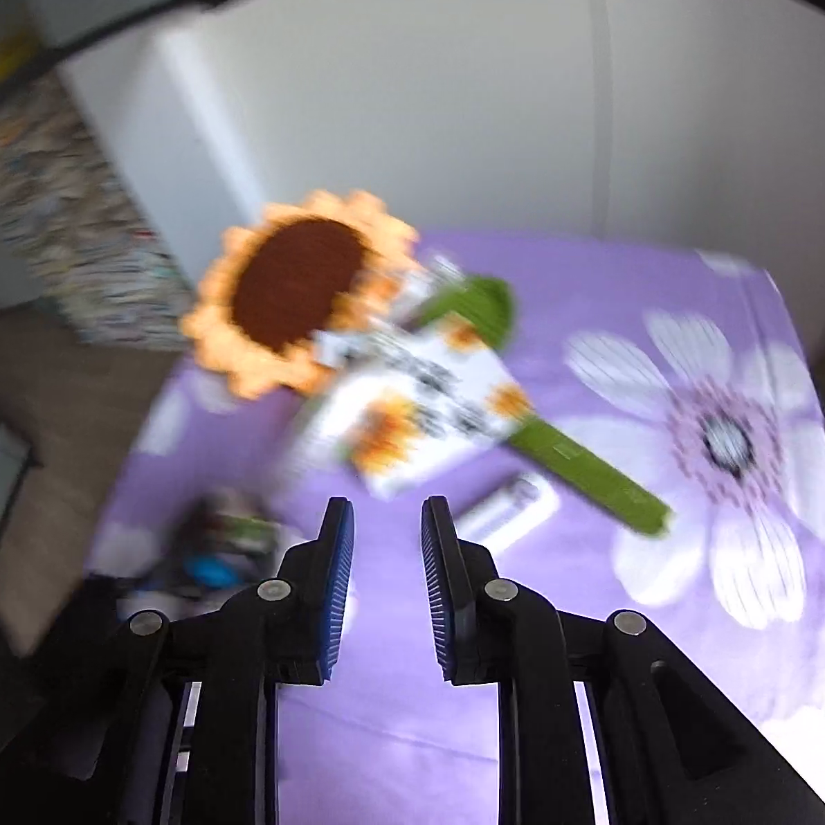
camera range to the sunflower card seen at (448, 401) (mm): 265
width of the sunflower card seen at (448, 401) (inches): 4
